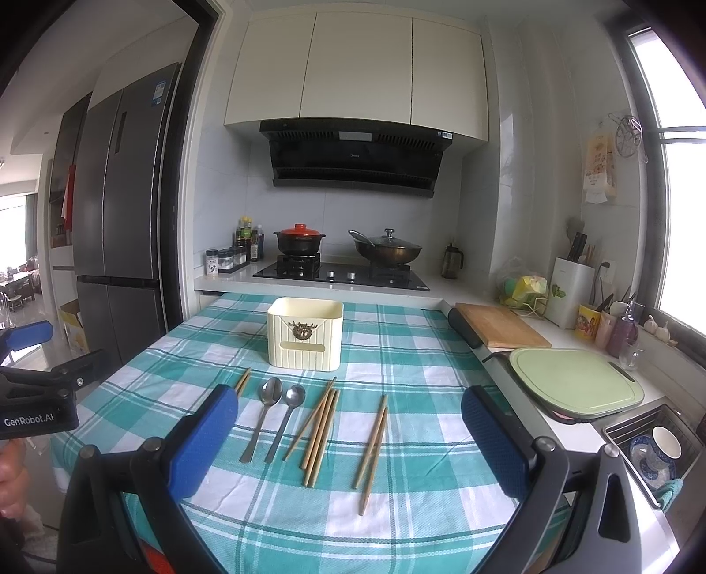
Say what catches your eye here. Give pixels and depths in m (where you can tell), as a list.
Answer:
- wok [388, 250]: 1.147 m
- cream utensil box [306, 332]: 0.555 m
- sink [653, 451]
- green checked tablecloth [419, 375]: 0.594 m
- red-lidded pot [299, 241]: 1.209 m
- wooden board [499, 329]: 0.676 m

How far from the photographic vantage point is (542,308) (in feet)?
2.832

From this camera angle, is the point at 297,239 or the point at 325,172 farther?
the point at 325,172

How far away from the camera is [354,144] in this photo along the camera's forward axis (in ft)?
3.911

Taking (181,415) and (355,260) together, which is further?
(355,260)

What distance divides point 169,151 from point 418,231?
1.355 m

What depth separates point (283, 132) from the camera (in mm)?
1056

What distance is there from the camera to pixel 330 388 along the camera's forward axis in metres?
0.525

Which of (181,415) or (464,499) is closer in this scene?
(464,499)

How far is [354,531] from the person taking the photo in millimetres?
237

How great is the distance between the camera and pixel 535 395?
0.391 m

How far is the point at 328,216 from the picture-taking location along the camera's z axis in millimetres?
1502

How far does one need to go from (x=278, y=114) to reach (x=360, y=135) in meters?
0.402

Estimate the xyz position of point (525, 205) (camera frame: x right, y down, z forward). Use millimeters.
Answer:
(781, -439, 952)

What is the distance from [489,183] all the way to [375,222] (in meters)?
0.683

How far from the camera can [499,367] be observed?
0.527m

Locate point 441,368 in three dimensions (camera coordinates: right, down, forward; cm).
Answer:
(22.9, 15.3, 62.7)

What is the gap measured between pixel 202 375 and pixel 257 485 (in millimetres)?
312
